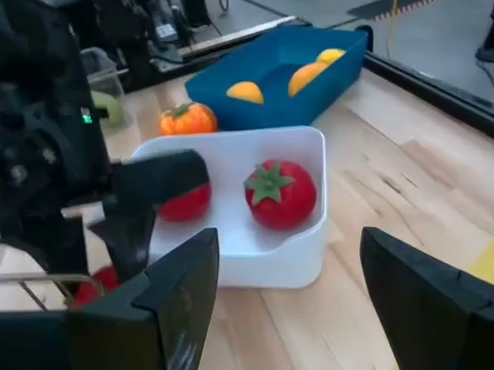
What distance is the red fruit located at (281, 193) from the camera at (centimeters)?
29.5 centimeters.
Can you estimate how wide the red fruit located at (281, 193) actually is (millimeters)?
63 millimeters.
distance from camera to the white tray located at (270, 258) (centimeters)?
25.2 centimeters.
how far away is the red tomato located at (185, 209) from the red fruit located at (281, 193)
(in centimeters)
10.0 centimeters.
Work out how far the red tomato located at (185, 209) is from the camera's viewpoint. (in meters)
0.332 meters.
